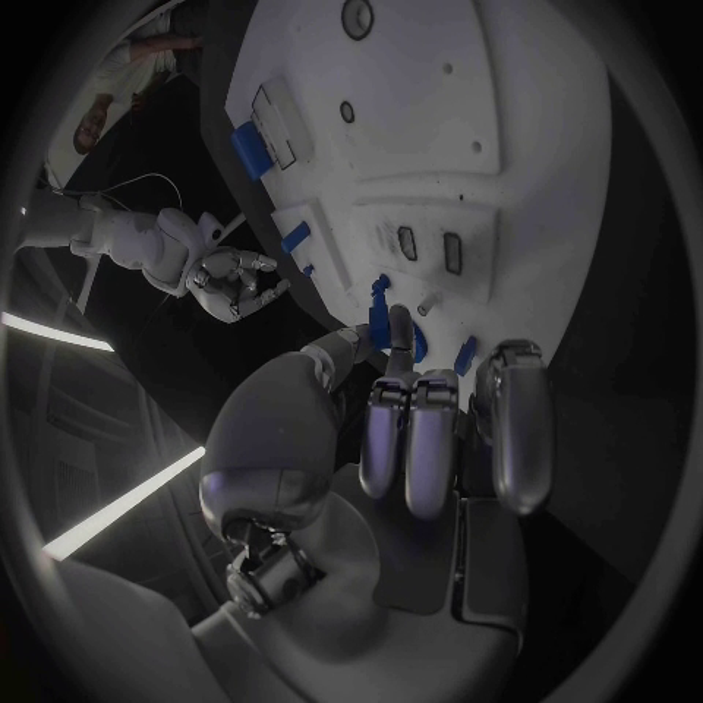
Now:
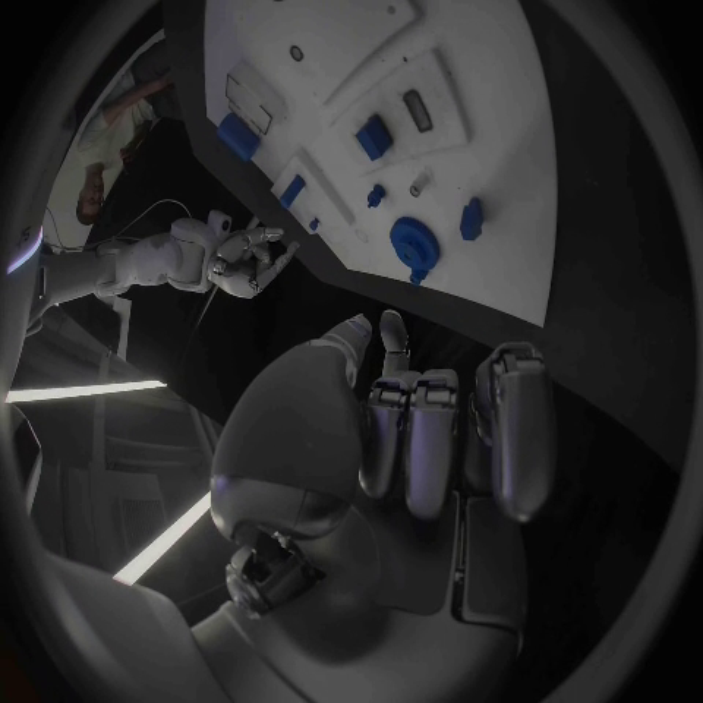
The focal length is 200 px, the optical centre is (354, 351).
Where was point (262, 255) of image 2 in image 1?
[249, 281]
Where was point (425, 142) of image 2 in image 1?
[447, 280]
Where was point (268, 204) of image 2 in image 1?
[265, 223]
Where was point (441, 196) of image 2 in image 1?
[443, 319]
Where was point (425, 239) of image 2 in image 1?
[416, 343]
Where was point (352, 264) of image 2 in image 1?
[336, 313]
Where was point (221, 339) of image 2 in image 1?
[185, 329]
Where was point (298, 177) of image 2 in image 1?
[304, 224]
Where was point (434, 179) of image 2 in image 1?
[442, 304]
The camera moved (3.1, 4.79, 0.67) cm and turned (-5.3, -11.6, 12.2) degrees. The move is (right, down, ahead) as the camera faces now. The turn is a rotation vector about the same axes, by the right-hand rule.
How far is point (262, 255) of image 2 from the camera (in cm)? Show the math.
Same point in image 1: (249, 281)
Lens distortion: too large to triangulate
Depth ≈ 32.2 cm
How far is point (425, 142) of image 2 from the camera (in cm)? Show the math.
Same point in image 1: (447, 280)
Lens distortion: too large to triangulate
Depth ≈ 10.4 cm
